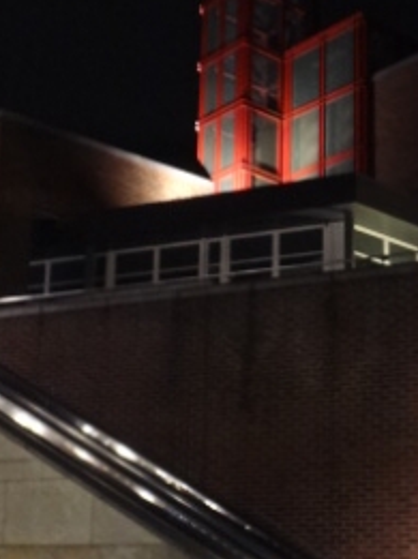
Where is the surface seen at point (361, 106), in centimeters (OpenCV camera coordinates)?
(476, -539, 3378)

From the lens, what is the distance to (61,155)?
98.7 ft

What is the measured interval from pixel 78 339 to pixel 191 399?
2.68 metres

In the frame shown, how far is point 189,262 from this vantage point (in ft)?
88.4

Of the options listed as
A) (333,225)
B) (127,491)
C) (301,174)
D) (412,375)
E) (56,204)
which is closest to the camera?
(127,491)

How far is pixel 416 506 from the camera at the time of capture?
15087 mm

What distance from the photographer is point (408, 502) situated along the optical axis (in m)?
15.2

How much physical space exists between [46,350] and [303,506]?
5.88 meters

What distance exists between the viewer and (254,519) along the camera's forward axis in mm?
16256

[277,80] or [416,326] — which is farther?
[277,80]

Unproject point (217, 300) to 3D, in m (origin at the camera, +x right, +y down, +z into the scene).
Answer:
(0.15, 0.36, 17.71)

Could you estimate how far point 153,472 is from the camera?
16.4 metres

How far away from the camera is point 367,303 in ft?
54.0

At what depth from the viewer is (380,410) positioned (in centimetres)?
1581

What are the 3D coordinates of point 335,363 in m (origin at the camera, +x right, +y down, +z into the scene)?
(1.96, 1.29, 16.43)

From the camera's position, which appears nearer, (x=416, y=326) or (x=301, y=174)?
(x=416, y=326)

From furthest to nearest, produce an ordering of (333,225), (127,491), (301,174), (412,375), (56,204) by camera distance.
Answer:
(301,174), (56,204), (333,225), (412,375), (127,491)

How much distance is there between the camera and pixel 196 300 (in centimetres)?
1788

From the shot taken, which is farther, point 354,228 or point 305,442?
point 354,228

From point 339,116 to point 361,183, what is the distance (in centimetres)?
1071

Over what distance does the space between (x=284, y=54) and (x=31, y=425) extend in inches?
1094

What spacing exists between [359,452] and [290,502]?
134 centimetres

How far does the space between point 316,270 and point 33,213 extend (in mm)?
13013
